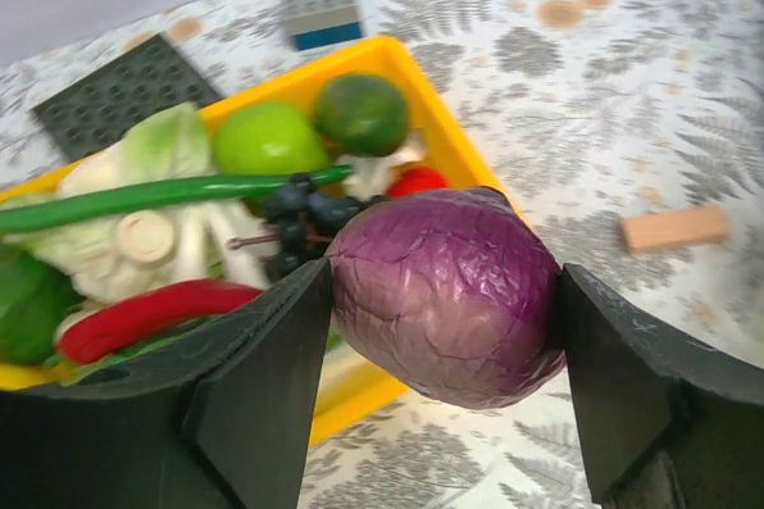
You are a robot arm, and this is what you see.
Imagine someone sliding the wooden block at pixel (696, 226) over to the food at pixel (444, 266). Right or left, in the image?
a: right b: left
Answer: b
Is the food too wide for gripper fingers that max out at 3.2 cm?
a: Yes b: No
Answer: a
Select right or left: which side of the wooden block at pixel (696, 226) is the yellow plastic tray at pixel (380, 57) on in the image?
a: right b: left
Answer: b
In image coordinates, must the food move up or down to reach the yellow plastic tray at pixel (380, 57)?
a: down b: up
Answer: b
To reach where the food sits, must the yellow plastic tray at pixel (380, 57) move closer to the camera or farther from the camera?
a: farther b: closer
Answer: b
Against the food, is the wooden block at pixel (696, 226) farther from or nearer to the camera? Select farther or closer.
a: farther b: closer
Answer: a
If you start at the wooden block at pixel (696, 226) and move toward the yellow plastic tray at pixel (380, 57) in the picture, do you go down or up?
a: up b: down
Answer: a
